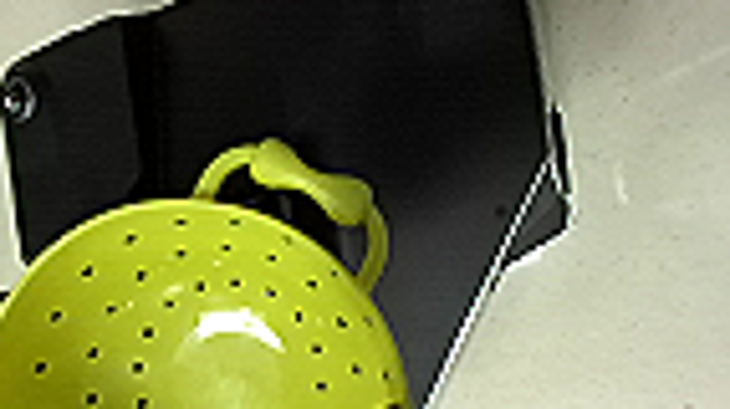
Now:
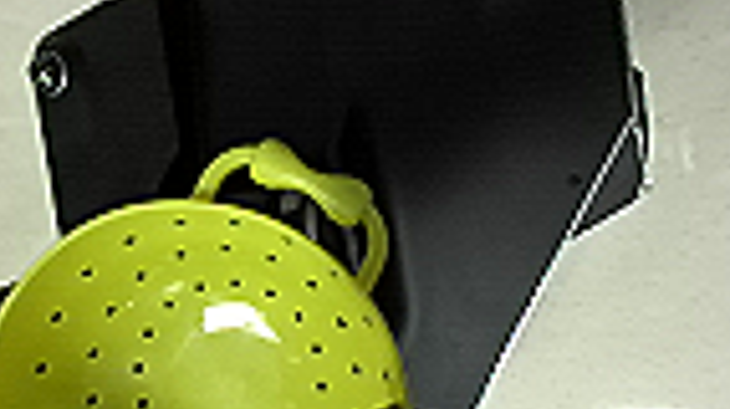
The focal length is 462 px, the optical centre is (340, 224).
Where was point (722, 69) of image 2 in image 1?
[649, 109]
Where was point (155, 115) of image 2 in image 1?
[118, 140]
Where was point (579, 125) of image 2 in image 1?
[503, 160]
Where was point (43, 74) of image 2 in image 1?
[8, 100]
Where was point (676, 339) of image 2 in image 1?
[617, 361]
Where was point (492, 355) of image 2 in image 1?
[431, 372]
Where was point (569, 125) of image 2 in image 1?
[494, 160]
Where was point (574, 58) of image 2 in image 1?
[498, 101]
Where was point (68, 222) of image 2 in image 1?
[30, 244]
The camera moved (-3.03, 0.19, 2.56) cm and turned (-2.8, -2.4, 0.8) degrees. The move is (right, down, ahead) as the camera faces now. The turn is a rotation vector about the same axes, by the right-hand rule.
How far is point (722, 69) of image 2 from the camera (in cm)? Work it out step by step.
In image 1: (649, 109)
Lens distortion: small
Corrected for the turn = (649, 109) rotated by (2.8, 2.4, -0.8) degrees = (681, 76)
Parallax in x = 681 - 722 = -41 px
Pixels from centre = 681 - 340 = 341 px
Depth = (focal length * move right - pixels from centre * move ahead) / parallax = (462 * (-3.03) - 341 * 2.56) / (-41) = (-1399.86 - 872.96) / (-41) = -2272.82 / (-41) = 55.4 cm
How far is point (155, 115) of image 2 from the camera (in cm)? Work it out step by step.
In image 1: (118, 140)
Lens distortion: small
Corrected for the turn = (118, 140) rotated by (2.8, 2.4, -0.8) degrees = (138, 121)
Parallax in x = 138 - 155 = -17 px
Pixels from centre = 138 - 340 = -202 px
Depth = (focal length * move right - pixels from centre * move ahead) / parallax = (462 * (-3.03) - (-202) * 2.56) / (-17) = (-1399.86 - (-517.12)) / (-17) = -882.74 / (-17) = 51.9 cm
